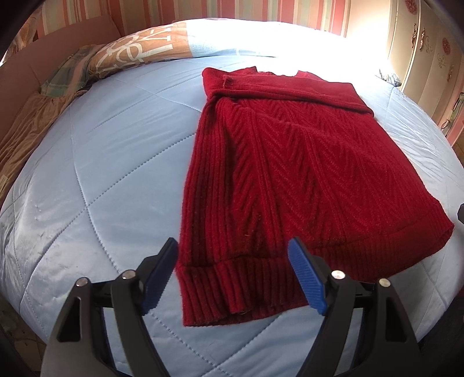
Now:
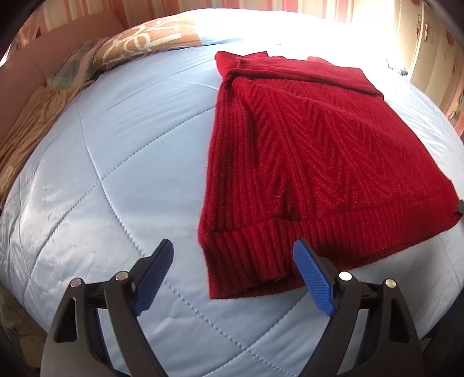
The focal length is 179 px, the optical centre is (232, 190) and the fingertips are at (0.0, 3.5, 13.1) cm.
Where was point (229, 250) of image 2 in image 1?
[202, 283]
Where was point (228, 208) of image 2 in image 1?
[202, 245]
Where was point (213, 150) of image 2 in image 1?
[188, 186]
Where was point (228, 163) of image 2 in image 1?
[203, 199]
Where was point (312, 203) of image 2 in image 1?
[281, 241]
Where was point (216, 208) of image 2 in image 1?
[191, 244]
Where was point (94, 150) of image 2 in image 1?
[82, 172]
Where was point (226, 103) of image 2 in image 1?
[206, 131]
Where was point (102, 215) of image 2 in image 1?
[89, 242]
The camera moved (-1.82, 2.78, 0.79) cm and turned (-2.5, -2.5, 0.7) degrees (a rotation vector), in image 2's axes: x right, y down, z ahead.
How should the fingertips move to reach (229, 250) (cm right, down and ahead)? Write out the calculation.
In image 1: (202, 283)
Lens distortion: too large to triangulate
Depth by eye ≈ 12.2 cm
Right of the camera = (x − centre x) × depth ÷ focal length = (229 − 232) × 12.2 ÷ 179 = -0.2 cm
Down from the camera = (y − centre y) × depth ÷ focal length = (250 − 190) × 12.2 ÷ 179 = 4.1 cm
From the fingertips = (right, down, depth) − fingertips = (-0.2, 4.1, 12.2) − (0.0, 3.5, 13.1) = (-0.2, 0.6, -0.9) cm
If I closed now, would that point be between the fingertips? yes
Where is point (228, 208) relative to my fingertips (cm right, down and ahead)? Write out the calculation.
In image 1: (202, 245)
Lens distortion: too large to triangulate
Depth by eye ≈ 14.0 cm
Right of the camera = (x − centre x) × depth ÷ focal length = (228 − 232) × 14.0 ÷ 179 = -0.3 cm
Down from the camera = (y − centre y) × depth ÷ focal length = (208 − 190) × 14.0 ÷ 179 = 1.4 cm
From the fingertips = (right, down, depth) − fingertips = (-0.3, 1.4, 14.0) − (0.0, 3.5, 13.1) = (-0.3, -2.1, 0.9) cm
If I closed now, would that point be between the fingertips? maybe
